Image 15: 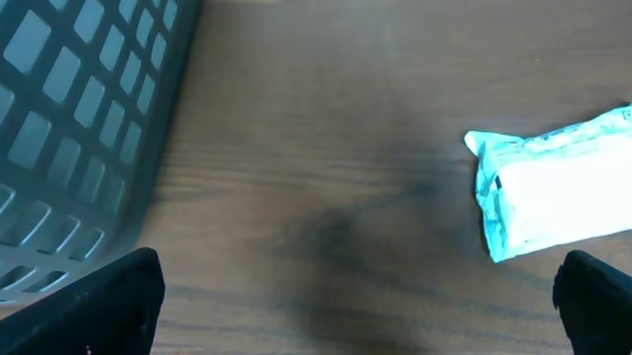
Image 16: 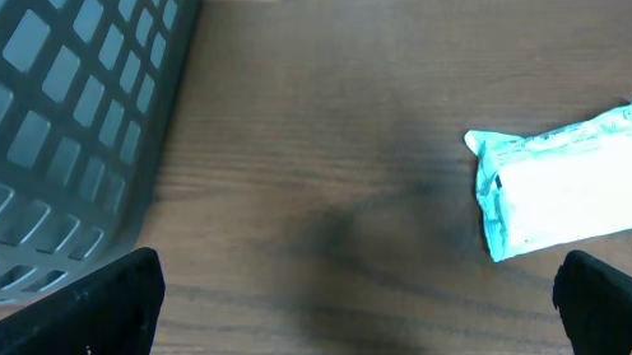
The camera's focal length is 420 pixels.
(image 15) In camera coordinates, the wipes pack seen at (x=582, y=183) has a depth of 9.4 in.
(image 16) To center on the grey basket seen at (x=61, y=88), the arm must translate left.
